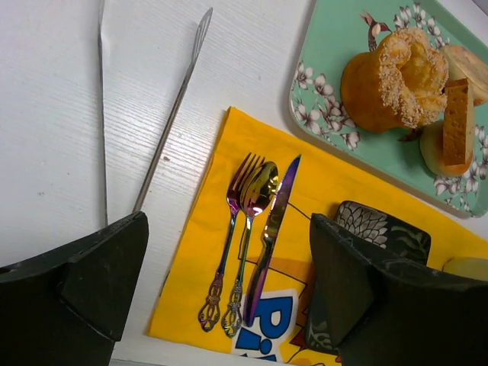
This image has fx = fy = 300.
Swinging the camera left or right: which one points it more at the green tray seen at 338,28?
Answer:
right
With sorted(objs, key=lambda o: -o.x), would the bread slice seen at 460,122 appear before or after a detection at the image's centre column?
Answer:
before
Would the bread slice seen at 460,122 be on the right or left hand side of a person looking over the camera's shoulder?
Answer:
right
